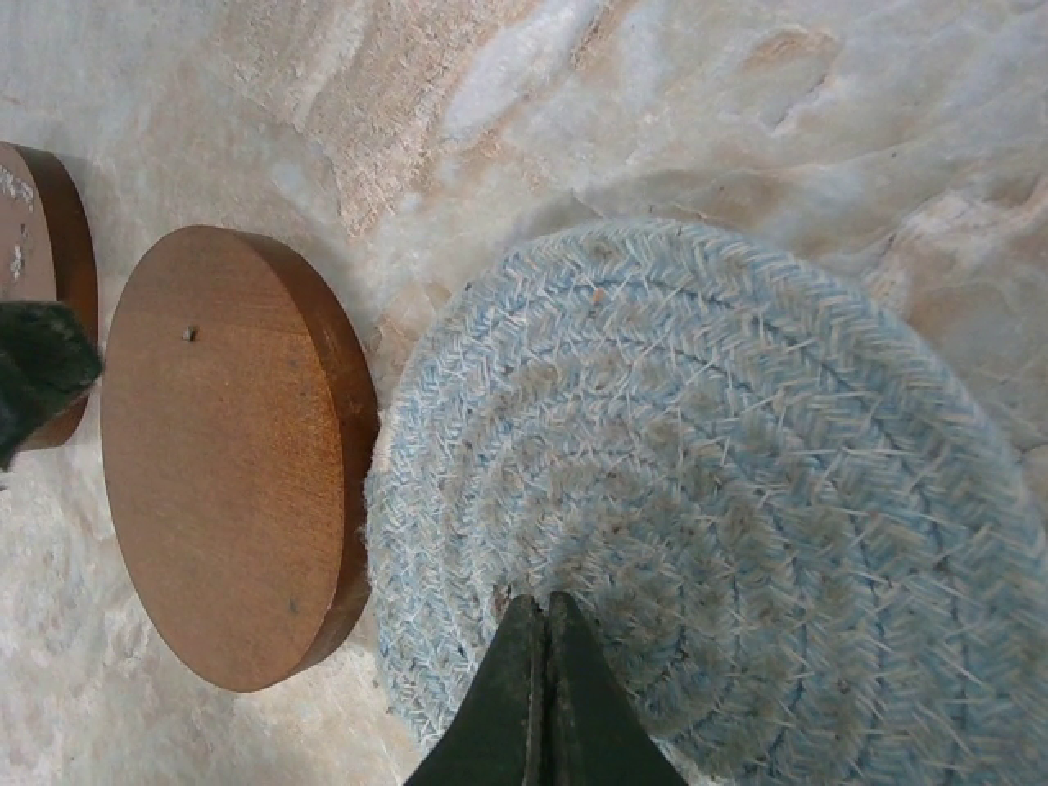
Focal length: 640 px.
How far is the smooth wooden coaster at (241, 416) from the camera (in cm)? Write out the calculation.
Physical size ≈ 10.2 cm
Opposite edges: (239, 233), (239, 690)
Size in pixels = 690 - 233 = 457 px
Depth = focal length · physical size / size in pixels = 640 · 10.2 / 457 = 14.3 cm
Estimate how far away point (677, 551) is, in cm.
8.5
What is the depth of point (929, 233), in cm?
7.1
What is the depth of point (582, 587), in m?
0.094
